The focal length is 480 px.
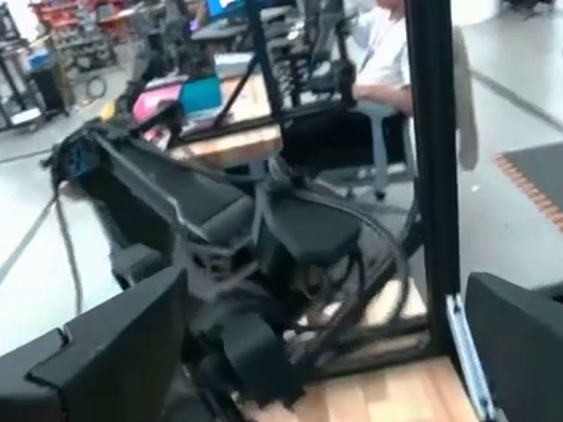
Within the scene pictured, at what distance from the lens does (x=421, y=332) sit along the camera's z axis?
732 mm

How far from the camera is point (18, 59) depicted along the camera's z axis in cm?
443.3

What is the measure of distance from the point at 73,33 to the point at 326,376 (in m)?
4.937

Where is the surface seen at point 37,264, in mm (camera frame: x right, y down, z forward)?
(-1487, 326, 2922)

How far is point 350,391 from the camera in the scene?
0.678 metres

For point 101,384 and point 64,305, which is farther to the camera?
point 64,305

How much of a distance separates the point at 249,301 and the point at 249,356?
2.80 inches

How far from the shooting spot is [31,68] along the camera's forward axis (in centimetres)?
442.5

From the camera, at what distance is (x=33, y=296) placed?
2.634 meters

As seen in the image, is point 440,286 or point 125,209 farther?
point 440,286

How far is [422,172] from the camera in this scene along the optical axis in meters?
0.574

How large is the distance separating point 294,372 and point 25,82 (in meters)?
4.977

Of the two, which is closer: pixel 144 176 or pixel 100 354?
pixel 100 354

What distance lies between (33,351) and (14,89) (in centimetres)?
520.5

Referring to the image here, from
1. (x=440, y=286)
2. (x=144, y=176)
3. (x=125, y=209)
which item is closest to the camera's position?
(x=144, y=176)

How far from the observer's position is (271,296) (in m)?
0.366

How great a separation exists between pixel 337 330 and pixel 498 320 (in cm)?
62.5

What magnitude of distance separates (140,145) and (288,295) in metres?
0.233

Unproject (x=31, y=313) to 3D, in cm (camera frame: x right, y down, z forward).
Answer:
(-131.0, 53.7, 250.9)

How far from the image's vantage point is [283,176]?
36.2cm

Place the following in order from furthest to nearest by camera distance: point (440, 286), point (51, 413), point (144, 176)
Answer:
point (440, 286) → point (144, 176) → point (51, 413)

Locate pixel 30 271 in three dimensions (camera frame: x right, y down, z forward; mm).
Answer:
(-1505, 365, 2870)

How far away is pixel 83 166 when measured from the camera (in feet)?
1.723
